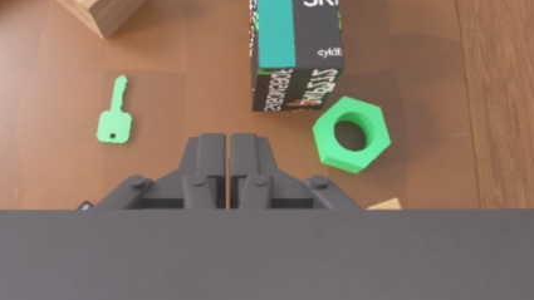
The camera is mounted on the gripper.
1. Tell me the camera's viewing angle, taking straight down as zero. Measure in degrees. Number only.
12
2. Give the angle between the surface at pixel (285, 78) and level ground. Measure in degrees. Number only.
90
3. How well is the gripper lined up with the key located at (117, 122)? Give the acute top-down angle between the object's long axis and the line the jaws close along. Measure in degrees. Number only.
85
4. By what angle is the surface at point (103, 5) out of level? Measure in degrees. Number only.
90
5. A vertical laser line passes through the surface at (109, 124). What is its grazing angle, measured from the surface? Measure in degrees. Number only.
90
